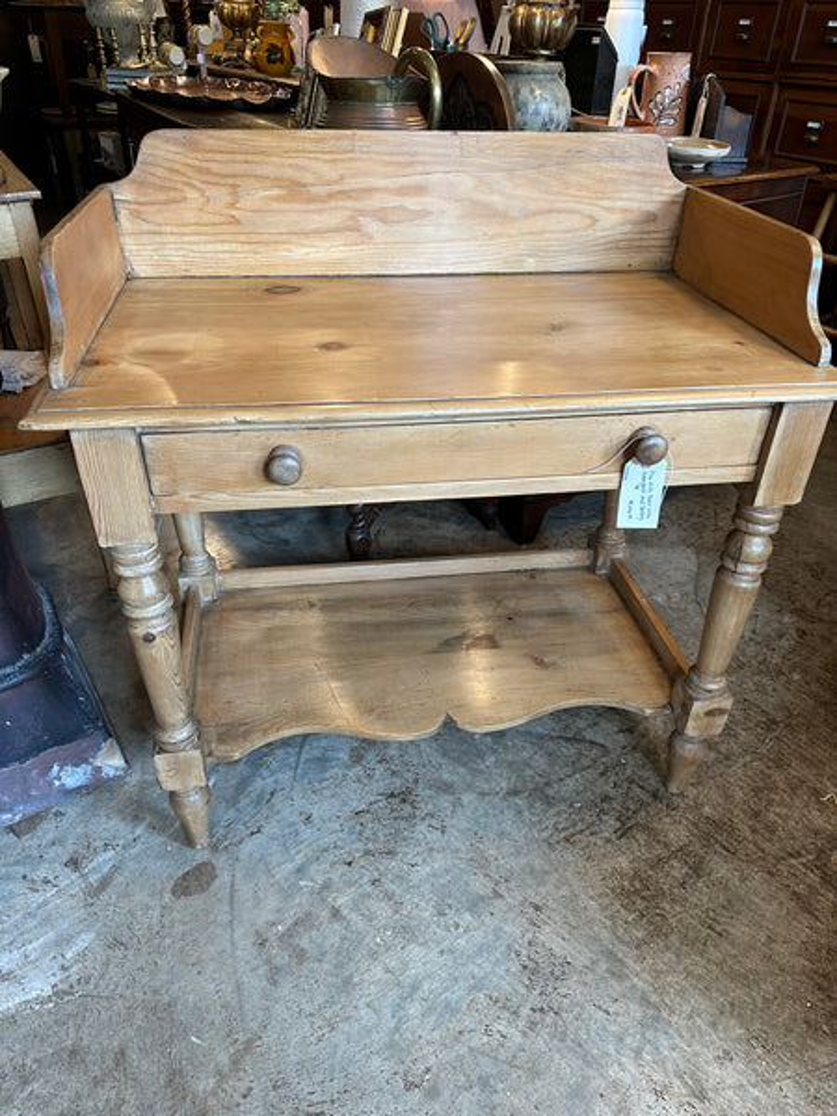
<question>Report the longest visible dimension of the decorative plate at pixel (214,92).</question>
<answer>around 0.43 m</answer>
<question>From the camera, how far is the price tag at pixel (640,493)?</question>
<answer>It's about 1.44 m away.</answer>
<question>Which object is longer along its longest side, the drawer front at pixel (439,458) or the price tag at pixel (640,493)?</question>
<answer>The drawer front wins.</answer>
